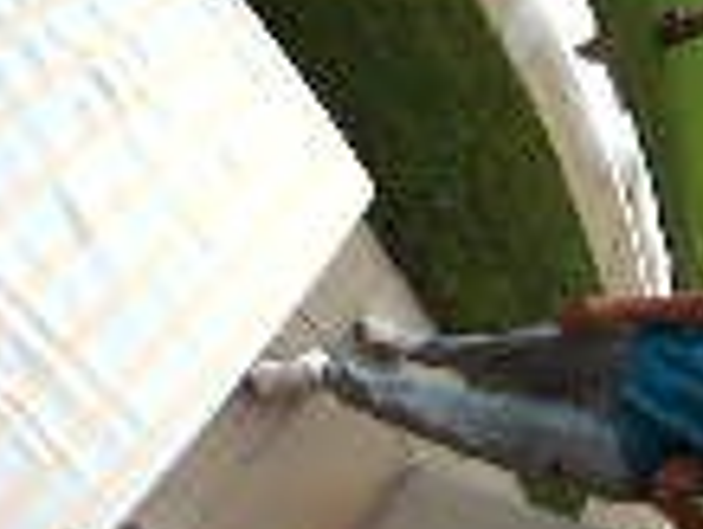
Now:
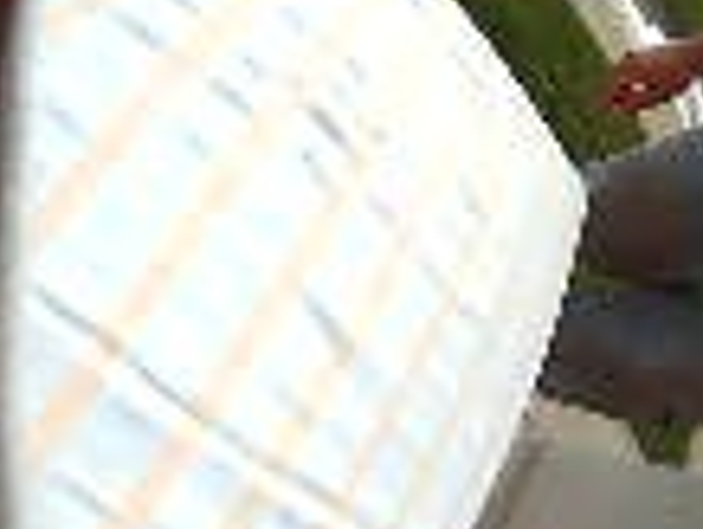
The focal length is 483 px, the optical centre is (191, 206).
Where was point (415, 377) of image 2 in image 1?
[145, 274]
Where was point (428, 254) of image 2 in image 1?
[172, 188]
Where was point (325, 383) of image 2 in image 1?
[64, 254]
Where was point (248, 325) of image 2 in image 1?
[10, 197]
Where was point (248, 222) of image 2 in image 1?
[24, 132]
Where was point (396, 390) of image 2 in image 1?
[125, 278]
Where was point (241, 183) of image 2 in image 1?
[26, 108]
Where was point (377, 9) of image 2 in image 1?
[172, 12]
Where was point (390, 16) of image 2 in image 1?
[183, 18]
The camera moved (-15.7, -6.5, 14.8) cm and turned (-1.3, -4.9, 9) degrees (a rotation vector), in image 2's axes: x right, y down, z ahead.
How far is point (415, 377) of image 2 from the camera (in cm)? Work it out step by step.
In image 1: (145, 274)
Lens distortion: too large to triangulate
Estimated depth ≈ 32.0 cm
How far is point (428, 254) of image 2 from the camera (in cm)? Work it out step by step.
In image 1: (172, 188)
Lens distortion: too large to triangulate
Estimated depth ≈ 33.7 cm
